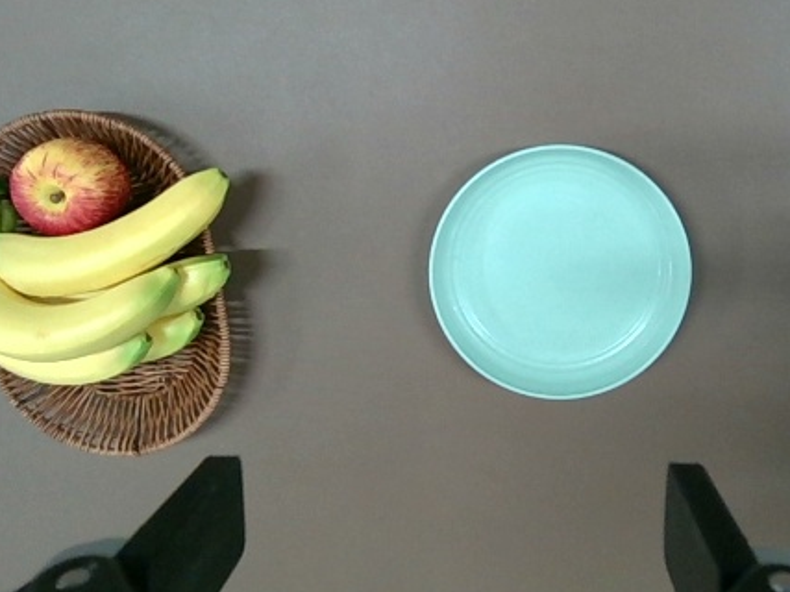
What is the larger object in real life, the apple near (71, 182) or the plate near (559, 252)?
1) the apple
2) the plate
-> 2
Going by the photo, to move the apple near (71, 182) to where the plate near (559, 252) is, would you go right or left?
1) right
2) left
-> 1
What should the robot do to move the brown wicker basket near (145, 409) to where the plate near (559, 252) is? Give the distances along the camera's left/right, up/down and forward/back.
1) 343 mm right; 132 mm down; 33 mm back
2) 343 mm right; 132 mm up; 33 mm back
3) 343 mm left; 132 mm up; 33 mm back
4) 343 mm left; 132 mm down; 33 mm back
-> 2
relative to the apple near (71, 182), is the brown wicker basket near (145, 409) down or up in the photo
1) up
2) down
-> 2
